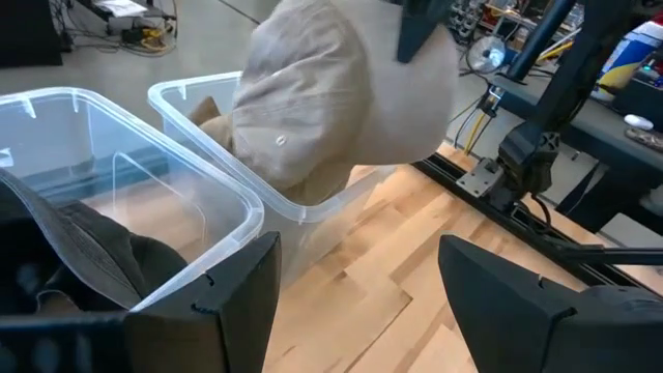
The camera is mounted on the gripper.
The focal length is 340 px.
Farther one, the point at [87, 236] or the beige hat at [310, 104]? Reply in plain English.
Of the point at [87, 236] and the beige hat at [310, 104], the one with the larger depth is the beige hat at [310, 104].
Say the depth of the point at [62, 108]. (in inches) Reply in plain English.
The depth of the point at [62, 108] is 12.9 inches.
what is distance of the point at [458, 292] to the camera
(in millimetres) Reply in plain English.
The range from the camera to the point at [458, 292] is 93 millimetres.
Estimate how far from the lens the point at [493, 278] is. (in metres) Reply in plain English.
Seen from the camera, the point at [493, 278] lies at a depth of 0.077 metres.
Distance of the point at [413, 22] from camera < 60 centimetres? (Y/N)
Y
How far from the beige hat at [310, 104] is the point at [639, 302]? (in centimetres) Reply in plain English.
The beige hat at [310, 104] lies at a distance from the point at [639, 302] of about 48.9 centimetres.
